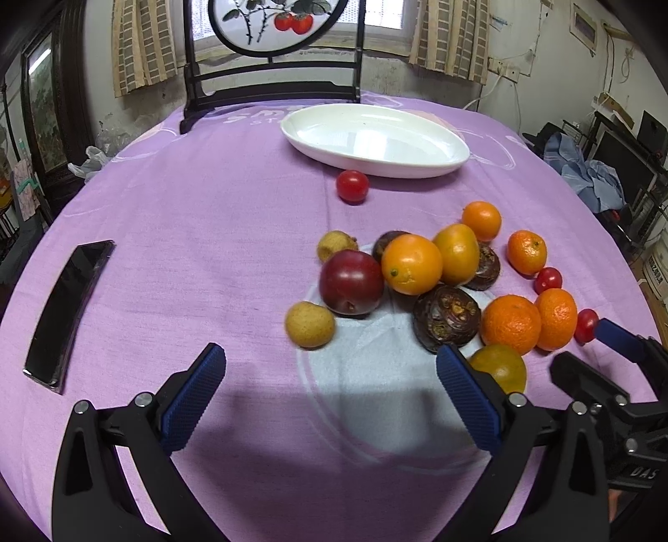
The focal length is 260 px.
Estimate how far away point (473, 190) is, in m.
0.269
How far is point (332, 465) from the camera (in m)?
0.101
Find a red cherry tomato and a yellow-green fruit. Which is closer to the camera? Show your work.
Red cherry tomato: pixel (351, 183), depth ≈ 21.6 cm
Yellow-green fruit: pixel (309, 322), depth ≈ 13.2 cm
Depths: 13.2 < 21.6
Closer: yellow-green fruit
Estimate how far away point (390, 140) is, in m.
0.336
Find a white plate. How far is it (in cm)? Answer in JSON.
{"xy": [372, 140], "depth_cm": 33.0}
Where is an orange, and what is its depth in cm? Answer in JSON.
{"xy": [511, 320], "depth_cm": 12.4}
